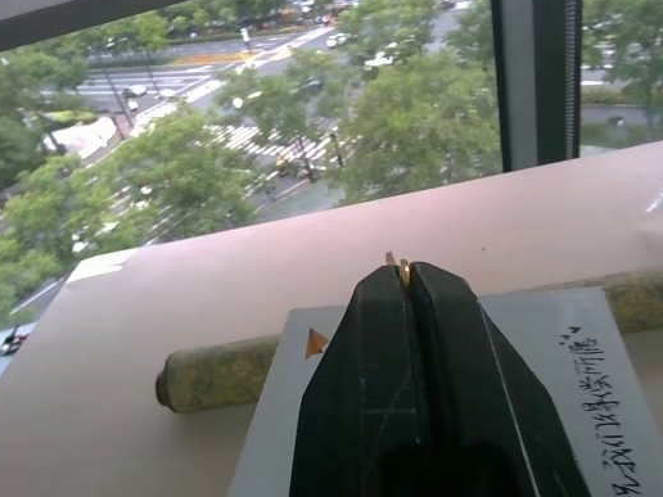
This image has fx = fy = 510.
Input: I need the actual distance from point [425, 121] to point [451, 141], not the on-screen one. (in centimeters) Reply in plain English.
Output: A straight line from point [425, 121] to point [451, 141] would be 6.8 cm long.
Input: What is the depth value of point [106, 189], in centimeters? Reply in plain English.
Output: Measured from the camera, point [106, 189] is 99.8 cm away.
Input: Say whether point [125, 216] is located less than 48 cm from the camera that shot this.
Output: No.
